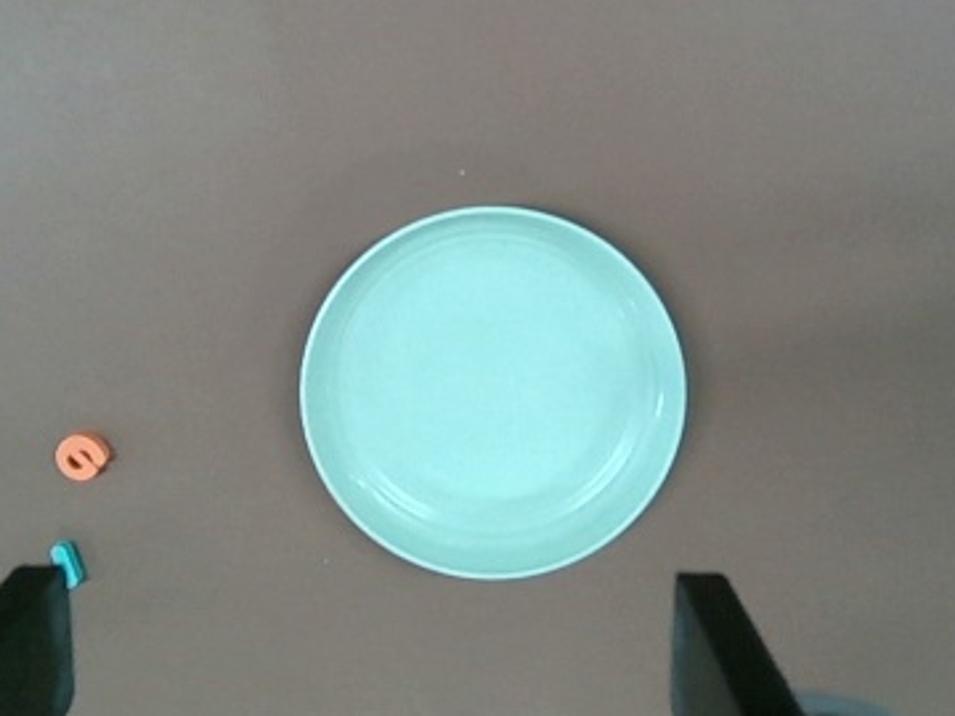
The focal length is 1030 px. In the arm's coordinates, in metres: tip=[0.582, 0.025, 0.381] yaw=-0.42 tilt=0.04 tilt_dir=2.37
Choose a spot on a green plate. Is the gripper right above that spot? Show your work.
Green plate: pixel (494, 391)
Where the gripper would land: (451, 262)
Offset right in the picture ≈ 0.022 m
Offset up in the picture ≈ -0.070 m
Picture right, in the arm's axes = (cos(yaw), sin(yaw)) = (cos(-0.42), sin(-0.42)) = (0.913, -0.408)
Picture up, in the arm's axes = (-sin(yaw), cos(yaw)) = (0.408, 0.913)
Move = offset right × picture right + offset up × picture up = 0.022 × (0.913, -0.408) + (-0.070) × (0.408, 0.913) = (-0.008, -0.073) m
Goal = tip + move = (0.582, 0.025) + (-0.008, -0.073) = (0.574, -0.048) m
Distance to move = √((-0.008)² + (-0.073)²) = 0.073 m
Lined up (within 0.02 m)? 0.073 ≥ 0.02, so no
